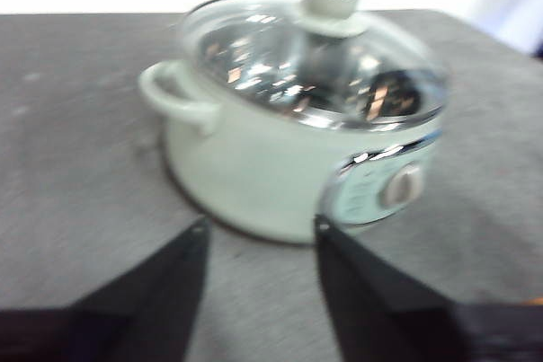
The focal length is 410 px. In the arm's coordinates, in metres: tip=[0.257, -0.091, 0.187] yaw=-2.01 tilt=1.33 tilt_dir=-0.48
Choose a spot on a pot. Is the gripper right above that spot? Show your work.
Pot: at (330, 133)
Going straight down, the gripper lands: below the picture
Error right in the picture ~ 0.054 m
Error up in the picture ~ 0.137 m
Picture right, in the arm's axes = (cos(yaw), sin(yaw)) = (cos(-2.01), sin(-2.01)) = (-0.425, -0.905)
Picture up, in the arm's axes = (-sin(yaw), cos(yaw)) = (0.905, -0.425)
Move = error right * picture right + error up * picture up = 0.054 * (-0.425, -0.905) + 0.137 * (0.905, -0.425) = (0.101, -0.107) m
Target = tip + move = (0.257, -0.091) + (0.101, -0.107) = (0.358, -0.198) m
Distance to move = sqrt(0.101**2 + (-0.107)**2) = 0.147 m
Lined up (within 0.02 m)? 0.147 >= 0.02, so no
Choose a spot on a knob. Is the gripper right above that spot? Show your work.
Knob: at (404, 187)
Going straight down, the gripper lands: below the picture
Error right in the picture ~ 0.122 m
Error up in the picture ~ 0.142 m
Picture right, in the arm's axes = (cos(yaw), sin(yaw)) = (cos(-2.01), sin(-2.01)) = (-0.425, -0.905)
Picture up, in the arm's axes = (-sin(yaw), cos(yaw)) = (0.905, -0.425)
Move = error right * picture right + error up * picture up = 0.122 * (-0.425, -0.905) + 0.142 * (0.905, -0.425) = (0.077, -0.171) m
Target = tip + move = (0.257, -0.091) + (0.077, -0.171) = (0.334, -0.262) m
Distance to move = sqrt(0.077**2 + (-0.171)**2) = 0.188 m
Lined up (within 0.02 m)? 0.188 >= 0.02, so no
